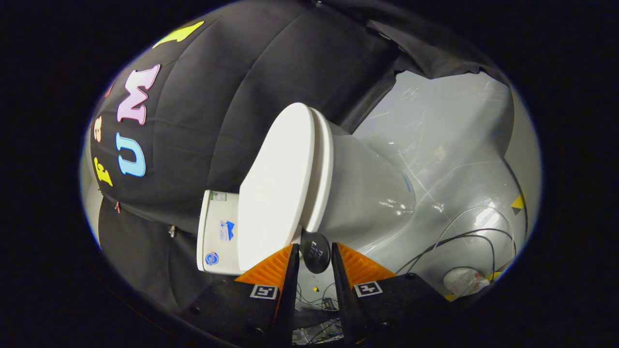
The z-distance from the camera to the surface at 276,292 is 6 cm.
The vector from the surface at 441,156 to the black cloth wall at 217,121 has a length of 86 cm.
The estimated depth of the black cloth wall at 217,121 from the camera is 54 cm.
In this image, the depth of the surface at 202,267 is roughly 31 cm.
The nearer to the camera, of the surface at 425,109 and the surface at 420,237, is the surface at 420,237.
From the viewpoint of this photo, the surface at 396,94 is 57 cm away.
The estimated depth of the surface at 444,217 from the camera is 34 cm.
